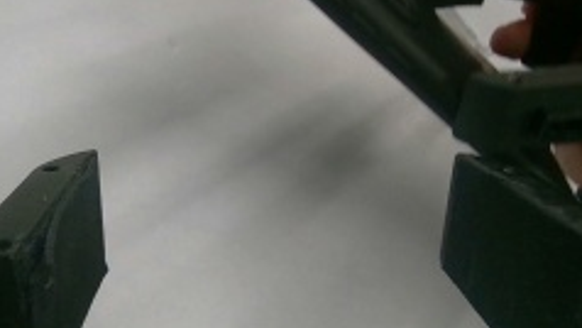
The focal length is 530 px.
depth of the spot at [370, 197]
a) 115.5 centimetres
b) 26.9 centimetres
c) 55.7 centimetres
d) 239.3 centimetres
b)

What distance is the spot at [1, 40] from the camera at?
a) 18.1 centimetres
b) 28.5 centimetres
a)

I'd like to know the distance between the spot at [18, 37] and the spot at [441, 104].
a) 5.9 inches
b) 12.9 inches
a)

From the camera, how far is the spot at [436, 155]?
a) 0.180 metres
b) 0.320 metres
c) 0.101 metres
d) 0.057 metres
b)

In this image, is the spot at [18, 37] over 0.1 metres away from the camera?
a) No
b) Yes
b)

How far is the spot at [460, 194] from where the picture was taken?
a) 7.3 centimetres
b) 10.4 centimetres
b)

